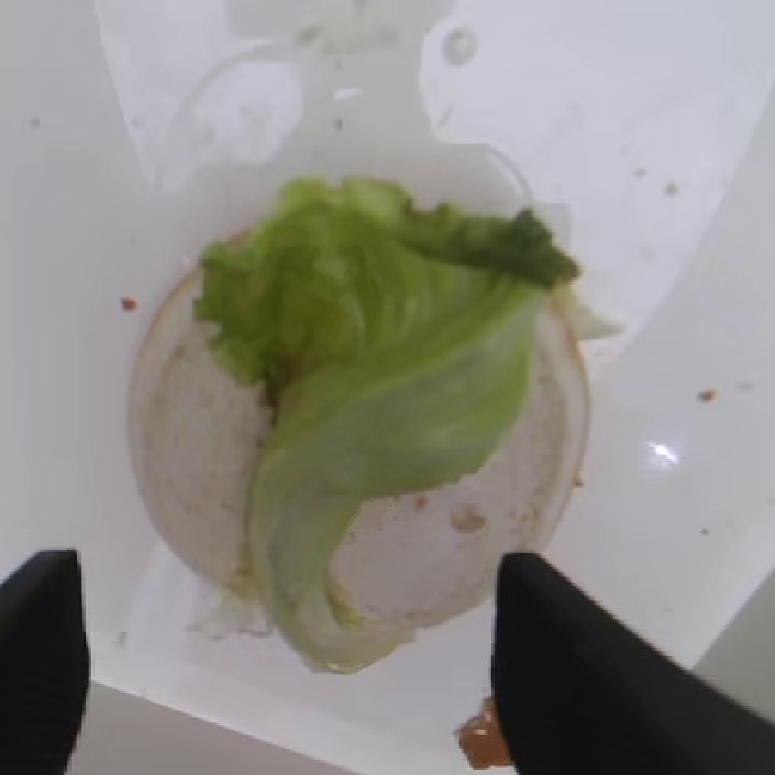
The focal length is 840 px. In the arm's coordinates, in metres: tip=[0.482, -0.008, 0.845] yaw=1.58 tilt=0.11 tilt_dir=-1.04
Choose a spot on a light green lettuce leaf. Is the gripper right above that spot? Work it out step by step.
Light green lettuce leaf: at (375, 402)
Where the gripper would land: (311, 465)
Gap right in the image ≈ 0.011 m
Gap up in the image ≈ 0.015 m
Image right, in the arm's axes = (cos(yaw), sin(yaw)) = (cos(1.58), sin(1.58)) = (-0.009, 1.000)
Image up, in the arm's axes = (-sin(yaw), cos(yaw)) = (-1.000, -0.009)
Move = gap right · image right + gap up · image up = 0.011 · (-0.009, 1.000) + 0.015 · (-1.000, -0.009) = (-0.015, 0.011) m
Target = tip + move = (0.482, -0.008) + (-0.015, 0.011) = (0.467, 0.003) m
Length of the move = √((-0.015)² + 0.011²) = 0.019 m
Lined up (within 0.02 m)? 0.019 < 0.02, so yes
